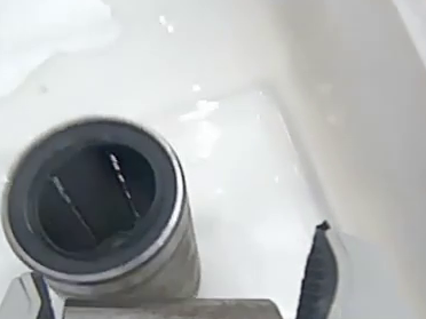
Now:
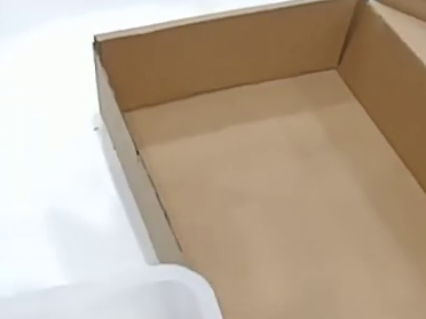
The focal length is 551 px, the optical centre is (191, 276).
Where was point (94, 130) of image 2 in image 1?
out of view
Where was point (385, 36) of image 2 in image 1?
out of view
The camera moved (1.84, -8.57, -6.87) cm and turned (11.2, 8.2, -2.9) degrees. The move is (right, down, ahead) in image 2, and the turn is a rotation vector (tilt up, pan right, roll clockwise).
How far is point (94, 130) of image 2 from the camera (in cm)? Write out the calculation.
In image 1: out of view, so can't triangulate
Depth by eye ≈ 41.0 cm
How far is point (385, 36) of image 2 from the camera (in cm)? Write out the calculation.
In image 1: out of view, so can't triangulate
Depth by eye ≈ 39.2 cm
